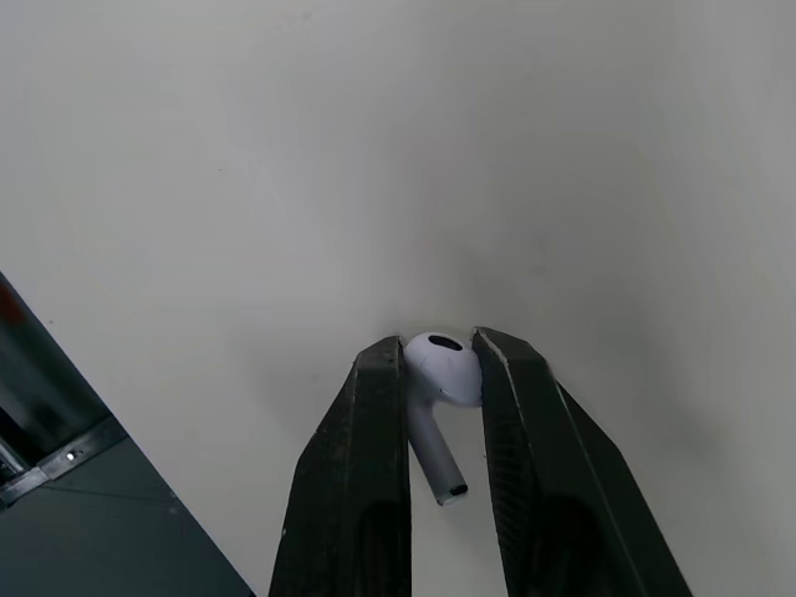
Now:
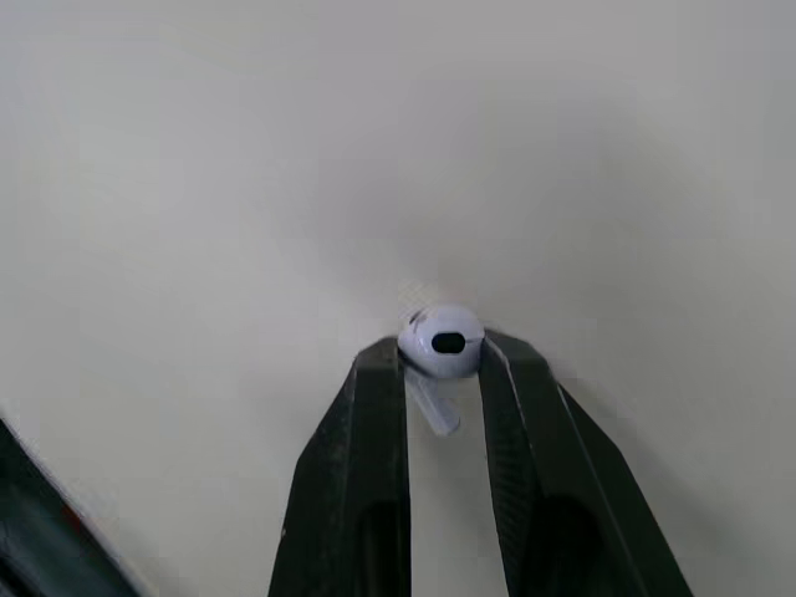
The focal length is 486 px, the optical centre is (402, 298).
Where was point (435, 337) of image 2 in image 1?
moved
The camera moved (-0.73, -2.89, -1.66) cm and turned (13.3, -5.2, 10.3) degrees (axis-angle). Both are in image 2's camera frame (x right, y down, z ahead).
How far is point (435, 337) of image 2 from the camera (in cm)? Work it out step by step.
Same point in image 1: it moved, so can't triangulate
Depth by eye ≈ 9.4 cm
